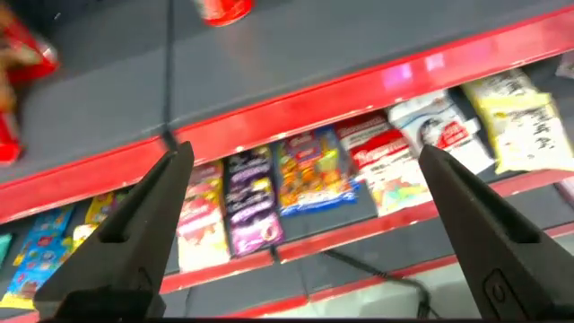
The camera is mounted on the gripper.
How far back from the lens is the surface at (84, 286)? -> That's 65 millimeters.
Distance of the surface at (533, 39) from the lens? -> Somewhere near 267 millimeters.
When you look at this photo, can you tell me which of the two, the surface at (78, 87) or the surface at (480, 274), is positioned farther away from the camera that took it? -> The more distant is the surface at (78, 87).
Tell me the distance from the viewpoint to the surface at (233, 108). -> I'd estimate 279 millimeters.
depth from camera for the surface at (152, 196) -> Roughly 93 millimeters.
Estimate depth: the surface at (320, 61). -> Maybe 283 millimeters.
